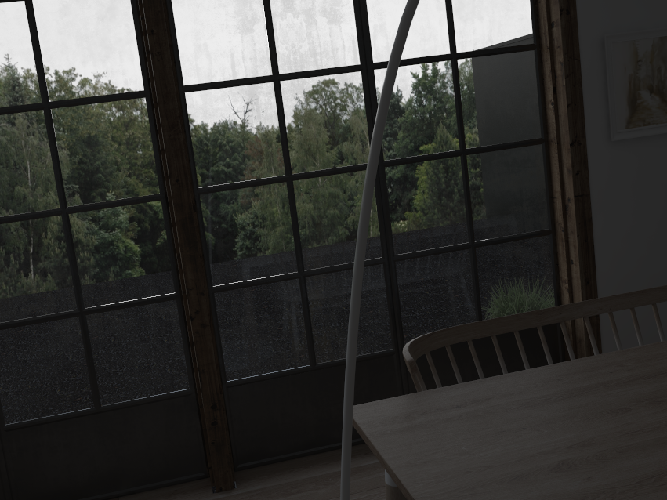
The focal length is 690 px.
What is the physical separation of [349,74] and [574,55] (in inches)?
39.3

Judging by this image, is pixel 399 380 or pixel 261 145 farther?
pixel 399 380

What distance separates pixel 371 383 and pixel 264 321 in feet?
1.93

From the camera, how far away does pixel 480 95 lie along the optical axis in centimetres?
318

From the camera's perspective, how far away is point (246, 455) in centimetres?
314

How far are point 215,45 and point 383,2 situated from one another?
763mm

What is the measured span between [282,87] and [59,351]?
146cm

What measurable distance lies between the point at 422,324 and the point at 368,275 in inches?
14.0

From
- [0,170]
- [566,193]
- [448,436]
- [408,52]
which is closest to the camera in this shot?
[448,436]

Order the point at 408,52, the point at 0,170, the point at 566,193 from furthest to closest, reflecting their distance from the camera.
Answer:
the point at 566,193 > the point at 408,52 > the point at 0,170

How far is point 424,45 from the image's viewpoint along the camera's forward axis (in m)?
3.07

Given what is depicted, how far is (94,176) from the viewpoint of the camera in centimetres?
279

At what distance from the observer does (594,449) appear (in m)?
1.50

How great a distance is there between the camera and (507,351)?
3401 mm

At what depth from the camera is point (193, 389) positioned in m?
3.02

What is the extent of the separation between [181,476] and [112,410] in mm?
434

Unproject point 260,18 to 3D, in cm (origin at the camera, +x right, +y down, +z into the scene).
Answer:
(-31, -98, 287)

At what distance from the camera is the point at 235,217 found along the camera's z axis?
2965 mm

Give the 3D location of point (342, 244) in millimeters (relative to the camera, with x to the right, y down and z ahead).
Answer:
(37, -24, 3109)

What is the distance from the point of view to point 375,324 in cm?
321

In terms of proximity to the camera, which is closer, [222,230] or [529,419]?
[529,419]

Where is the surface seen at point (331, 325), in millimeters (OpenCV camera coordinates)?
(-8, 340, 3152)

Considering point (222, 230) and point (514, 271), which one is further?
point (514, 271)
